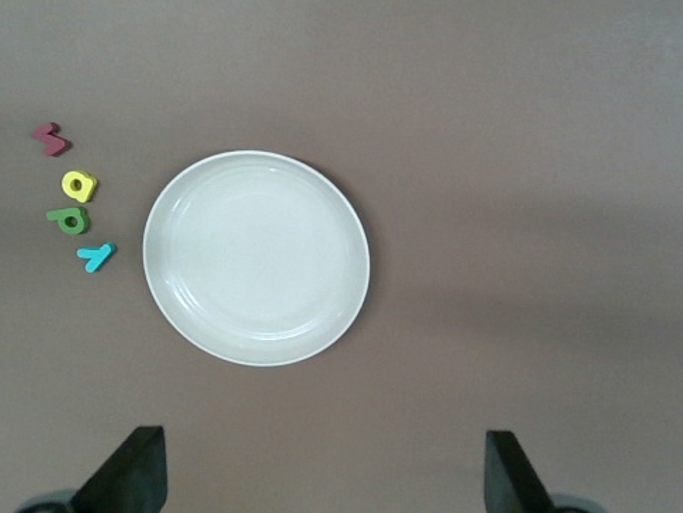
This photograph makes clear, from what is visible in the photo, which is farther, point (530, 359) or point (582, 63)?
point (530, 359)

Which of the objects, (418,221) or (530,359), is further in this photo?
(530,359)

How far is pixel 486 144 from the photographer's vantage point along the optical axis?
1.493ft

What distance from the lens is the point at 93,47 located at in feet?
1.49

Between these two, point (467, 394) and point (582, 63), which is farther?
point (467, 394)

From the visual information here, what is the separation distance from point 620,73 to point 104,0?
424 millimetres

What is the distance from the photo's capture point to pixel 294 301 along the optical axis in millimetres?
510

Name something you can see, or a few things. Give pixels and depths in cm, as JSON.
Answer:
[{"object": "beige plate", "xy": [255, 257], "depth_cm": 49.9}]

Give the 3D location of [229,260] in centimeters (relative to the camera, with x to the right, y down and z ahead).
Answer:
(-10.1, 0.4, 50.1)

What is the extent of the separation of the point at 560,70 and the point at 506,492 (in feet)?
1.30

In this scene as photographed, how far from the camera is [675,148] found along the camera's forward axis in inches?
17.48

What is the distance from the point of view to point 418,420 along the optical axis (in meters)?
0.55

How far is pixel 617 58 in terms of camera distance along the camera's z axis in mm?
425

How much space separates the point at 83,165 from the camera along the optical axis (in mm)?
488

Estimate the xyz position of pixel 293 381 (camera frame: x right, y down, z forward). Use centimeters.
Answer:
(-4.7, 12.3, 54.2)

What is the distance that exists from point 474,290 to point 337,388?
16.6 centimetres

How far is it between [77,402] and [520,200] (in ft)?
1.57

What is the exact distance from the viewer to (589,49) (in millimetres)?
425
